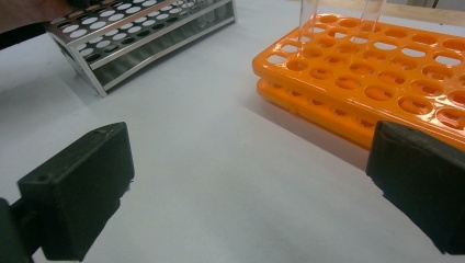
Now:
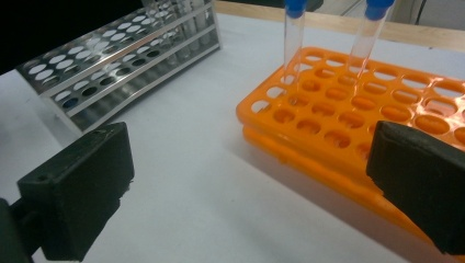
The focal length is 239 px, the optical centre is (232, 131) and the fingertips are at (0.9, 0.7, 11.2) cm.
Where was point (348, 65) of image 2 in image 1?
[360, 27]
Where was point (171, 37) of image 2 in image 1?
[190, 7]
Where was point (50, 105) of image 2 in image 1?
[76, 57]
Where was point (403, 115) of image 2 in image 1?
[412, 65]
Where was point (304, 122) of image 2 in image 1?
[317, 70]
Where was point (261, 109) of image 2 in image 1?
[276, 60]
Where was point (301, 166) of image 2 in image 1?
[312, 113]
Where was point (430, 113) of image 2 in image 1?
[438, 63]
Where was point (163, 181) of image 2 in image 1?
[179, 130]
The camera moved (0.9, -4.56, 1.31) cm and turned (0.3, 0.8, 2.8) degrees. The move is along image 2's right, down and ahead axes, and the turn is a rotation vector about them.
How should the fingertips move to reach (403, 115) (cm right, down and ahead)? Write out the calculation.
Same point in image 1: (412, 65)
Lens distortion: small
With the camera's turn undone = (412, 65) rotated by (-0.3, -0.8, -2.8) degrees = (403, 58)
Disparity in y = 58 - 115 = -57 px
Pixels from centre = 58 - 131 = -73 px
Depth = (focal length × move down - pixels from centre × move ahead) / disparity = (239 × (-4.56) - (-73) × 1.31) / (-57) = (-1089.84 - (-95.63)) / (-57) = -994.21 / (-57) = 17.4 cm
Right of the camera ≈ 12.6 cm
Down from the camera ≈ -1.2 cm
Offset = (right, down, depth) - fingertips = (12.6, -1.2, 17.4) - (0.9, 0.7, 11.2) = (11.7, -1.9, 6.2) cm
Between the fingers? no
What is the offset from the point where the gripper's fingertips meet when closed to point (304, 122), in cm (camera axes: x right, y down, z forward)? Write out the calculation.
Same point in image 1: (317, 70)
Lens distortion: small
With the camera's turn undone = (317, 70) rotated by (-0.3, -0.8, -2.8) degrees = (310, 68)
Disparity in y = 68 - 122 = -54 px
Pixels from centre = 68 - 131 = -63 px
Depth = (focal length × move down - pixels from centre × move ahead) / disparity = (239 × (-4.56) - (-63) × 1.31) / (-54) = (-1089.84 - (-82.53)) / (-54) = -1007.31 / (-54) = 18.7 cm
Right of the camera = (x - centre x) × depth / focal length = (304 - 232) × 18.7 / 239 = 5.6 cm
Down from the camera = (y - centre y) × depth / focal length = (122 - 131) × 18.7 / 239 = -0.7 cm
Offset = (right, down, depth) - fingertips = (5.6, -0.7, 18.7) - (0.9, 0.7, 11.2) = (4.7, -1.4, 7.5) cm
Between the fingers? no
